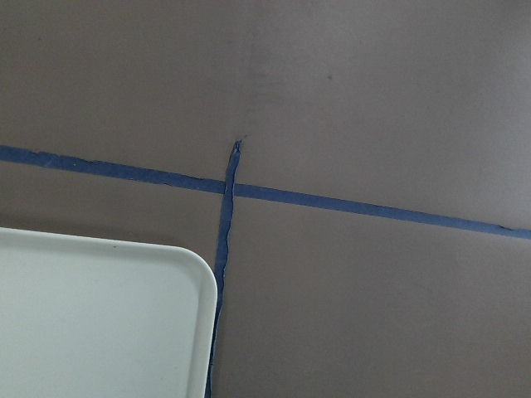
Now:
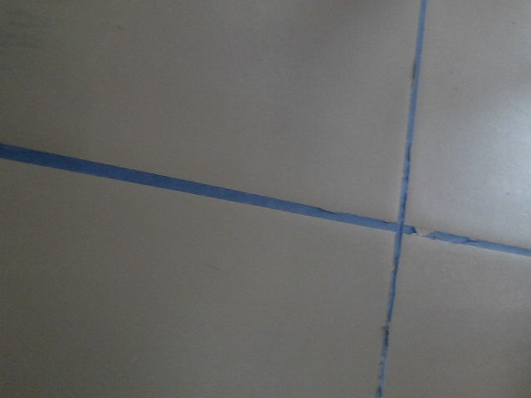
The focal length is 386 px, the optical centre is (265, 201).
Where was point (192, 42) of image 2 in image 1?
[387, 83]
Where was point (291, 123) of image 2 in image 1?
[470, 147]
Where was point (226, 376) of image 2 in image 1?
[436, 388]
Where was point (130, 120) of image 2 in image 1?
[346, 158]
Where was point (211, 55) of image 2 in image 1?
[402, 92]
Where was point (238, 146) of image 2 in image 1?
[429, 173]
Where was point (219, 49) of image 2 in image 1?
[408, 86]
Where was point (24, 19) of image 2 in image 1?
[266, 80]
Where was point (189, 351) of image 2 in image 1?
[405, 364]
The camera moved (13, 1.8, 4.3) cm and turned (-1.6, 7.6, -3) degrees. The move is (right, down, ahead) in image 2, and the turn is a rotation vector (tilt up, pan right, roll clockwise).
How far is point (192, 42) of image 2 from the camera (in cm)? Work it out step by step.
In image 1: (387, 83)
Lens distortion: small
Without the rotation = (387, 83) rotated by (1.6, -7.6, 3) degrees = (340, 80)
Shift in x = 340 - 192 = 148 px
Pixels from centre = 340 - 265 = 75 px
Depth = (focal length × move right - pixels from centre × move ahead) / shift = (386 × 13 - 75 × 4.3) / 148 = (5018 - 322.5) / 148 = 4695.5 / 148 = 31.7 cm
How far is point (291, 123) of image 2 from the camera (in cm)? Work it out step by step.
In image 1: (470, 147)
Lens distortion: small
Without the rotation = (470, 147) rotated by (1.6, -7.6, 3) degrees = (412, 148)
Shift in x = 412 - 291 = 121 px
Pixels from centre = 412 - 265 = 147 px
Depth = (focal length × move right - pixels from centre × move ahead) / shift = (386 × 13 - 147 × 4.3) / 121 = (5018 - 632.1) / 121 = 4385.9 / 121 = 36.2 cm
